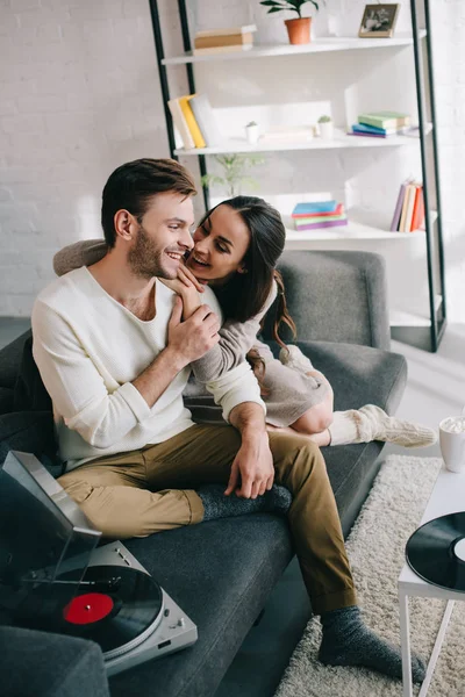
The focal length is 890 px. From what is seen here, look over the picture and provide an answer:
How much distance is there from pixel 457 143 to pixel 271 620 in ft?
7.64

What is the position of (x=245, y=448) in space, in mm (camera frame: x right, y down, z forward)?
(30, 228, 2014)

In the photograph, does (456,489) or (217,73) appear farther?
(217,73)

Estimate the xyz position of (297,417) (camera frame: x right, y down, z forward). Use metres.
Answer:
(0.17, 0.18, 2.34)

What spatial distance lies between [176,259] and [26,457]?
2.03 feet

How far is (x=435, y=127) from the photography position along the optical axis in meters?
3.69

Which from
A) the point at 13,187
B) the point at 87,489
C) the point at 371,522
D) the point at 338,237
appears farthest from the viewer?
the point at 13,187

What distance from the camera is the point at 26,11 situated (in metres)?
4.12

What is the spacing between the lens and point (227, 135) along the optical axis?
404 centimetres

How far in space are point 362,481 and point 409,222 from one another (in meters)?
1.70

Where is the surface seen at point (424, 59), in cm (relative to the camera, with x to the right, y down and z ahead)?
(79, -118, 362)

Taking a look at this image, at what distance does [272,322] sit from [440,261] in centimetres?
129

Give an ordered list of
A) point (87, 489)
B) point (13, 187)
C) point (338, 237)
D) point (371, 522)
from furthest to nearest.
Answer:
1. point (13, 187)
2. point (338, 237)
3. point (371, 522)
4. point (87, 489)

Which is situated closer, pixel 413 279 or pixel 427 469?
pixel 427 469

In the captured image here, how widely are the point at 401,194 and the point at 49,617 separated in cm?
264

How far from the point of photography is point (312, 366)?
2.66 metres

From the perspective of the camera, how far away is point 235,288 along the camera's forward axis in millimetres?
2365

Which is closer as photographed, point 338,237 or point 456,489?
point 456,489

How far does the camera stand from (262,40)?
3.79 meters

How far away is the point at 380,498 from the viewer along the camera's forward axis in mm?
2598

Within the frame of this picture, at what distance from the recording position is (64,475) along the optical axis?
2.01 metres

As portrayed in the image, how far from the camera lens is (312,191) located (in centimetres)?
402

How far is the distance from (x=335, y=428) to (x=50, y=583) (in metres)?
1.04
